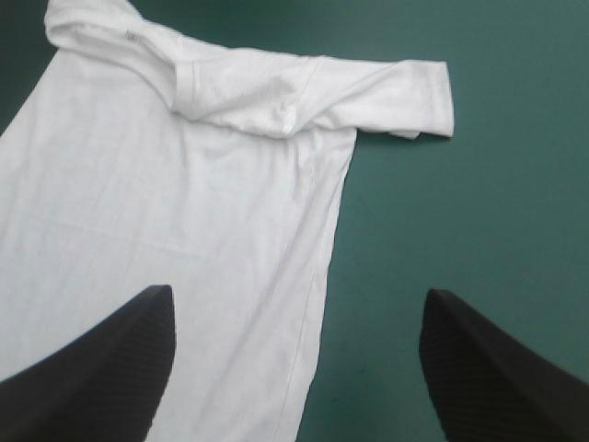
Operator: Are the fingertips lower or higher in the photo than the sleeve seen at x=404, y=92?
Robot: lower
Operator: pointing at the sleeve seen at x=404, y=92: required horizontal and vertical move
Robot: right: 112 millimeters / up: 10 millimeters
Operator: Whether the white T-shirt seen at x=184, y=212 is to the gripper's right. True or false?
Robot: false
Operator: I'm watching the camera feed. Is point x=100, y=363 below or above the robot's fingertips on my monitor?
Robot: below
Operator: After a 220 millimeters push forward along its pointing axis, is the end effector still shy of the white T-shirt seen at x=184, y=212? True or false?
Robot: true
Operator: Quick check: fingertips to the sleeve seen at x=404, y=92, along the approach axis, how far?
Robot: 376 millimeters
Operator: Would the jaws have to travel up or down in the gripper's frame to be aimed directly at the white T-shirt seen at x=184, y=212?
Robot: down
